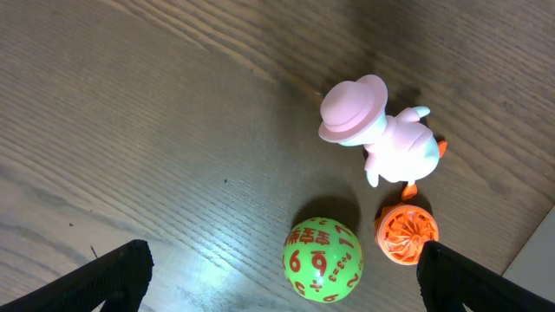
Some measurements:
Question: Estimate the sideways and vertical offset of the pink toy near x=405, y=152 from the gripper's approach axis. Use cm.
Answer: Right by 10.1 centimeters / down by 2.3 centimeters

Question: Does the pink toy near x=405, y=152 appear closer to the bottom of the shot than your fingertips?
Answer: No

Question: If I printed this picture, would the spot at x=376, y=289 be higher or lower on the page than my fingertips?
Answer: Lower

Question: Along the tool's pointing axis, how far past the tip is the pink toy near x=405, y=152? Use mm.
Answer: 130 millimeters

